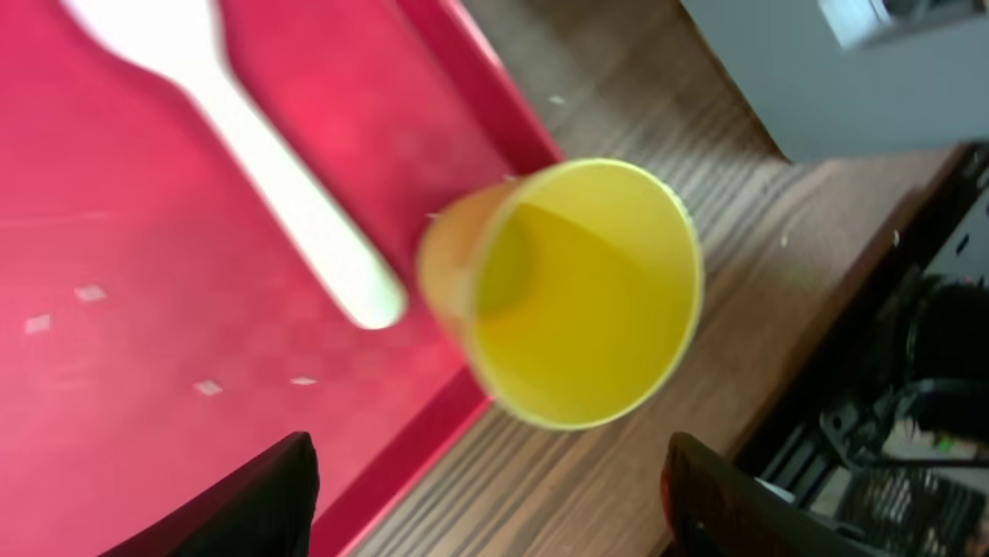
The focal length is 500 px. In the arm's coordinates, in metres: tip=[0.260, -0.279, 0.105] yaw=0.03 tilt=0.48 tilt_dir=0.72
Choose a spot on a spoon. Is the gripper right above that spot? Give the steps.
Spoon: at (163, 33)
Going straight down, the gripper lands at: (388, 326)
Gap right in the picture: about -0.066 m
Gap up in the picture: about 0.098 m
Picture right, in the arm's axes = (cos(yaw), sin(yaw)) = (cos(0.03), sin(0.03)) = (1.000, 0.030)
Picture up, in the arm's axes = (-sin(yaw), cos(yaw)) = (-0.030, 1.000)
Move = gap right * picture right + gap up * picture up = -0.066 * (1.000, 0.030) + 0.098 * (-0.030, 1.000) = (-0.069, 0.096) m
Goal = tip + move = (0.260, -0.279) + (-0.069, 0.096) = (0.191, -0.183) m
Distance to move = sqrt((-0.069)^2 + 0.096^2) = 0.118 m
Lined up (within 0.02 m)? 0.118 >= 0.02, so no
